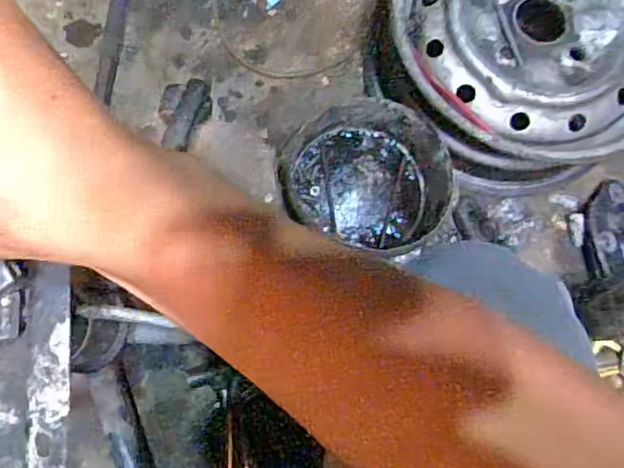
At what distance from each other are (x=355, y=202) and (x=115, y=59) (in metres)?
0.369

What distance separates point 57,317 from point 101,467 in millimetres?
429

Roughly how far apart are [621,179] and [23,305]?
2.157ft

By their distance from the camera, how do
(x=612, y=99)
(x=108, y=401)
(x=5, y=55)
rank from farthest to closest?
1. (x=612, y=99)
2. (x=108, y=401)
3. (x=5, y=55)

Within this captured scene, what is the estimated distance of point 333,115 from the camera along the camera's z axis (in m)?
0.786

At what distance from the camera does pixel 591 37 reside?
70.4cm

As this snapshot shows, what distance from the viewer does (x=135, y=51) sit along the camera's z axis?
0.776 metres

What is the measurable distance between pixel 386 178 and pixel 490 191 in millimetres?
126

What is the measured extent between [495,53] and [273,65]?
11.13 inches

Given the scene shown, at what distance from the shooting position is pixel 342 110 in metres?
0.787

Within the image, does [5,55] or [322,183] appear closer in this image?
[5,55]

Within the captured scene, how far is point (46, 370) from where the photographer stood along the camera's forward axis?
1.034 ft

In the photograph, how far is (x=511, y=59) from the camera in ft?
2.263

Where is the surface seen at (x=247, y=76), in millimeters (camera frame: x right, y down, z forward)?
(-88, -215, 799)

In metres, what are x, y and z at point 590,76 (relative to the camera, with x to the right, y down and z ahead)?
(0.303, -0.175, 0.687)

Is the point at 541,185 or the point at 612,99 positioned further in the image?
the point at 541,185

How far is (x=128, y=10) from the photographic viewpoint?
0.781 metres

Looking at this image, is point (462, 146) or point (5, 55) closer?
point (5, 55)

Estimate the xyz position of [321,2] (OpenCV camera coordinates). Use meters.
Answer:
(0.013, -0.324, 0.823)

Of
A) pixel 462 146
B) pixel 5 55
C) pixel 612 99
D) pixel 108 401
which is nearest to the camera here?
pixel 5 55

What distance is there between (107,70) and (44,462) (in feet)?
1.907

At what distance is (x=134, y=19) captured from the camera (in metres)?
0.780

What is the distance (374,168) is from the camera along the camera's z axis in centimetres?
77.8
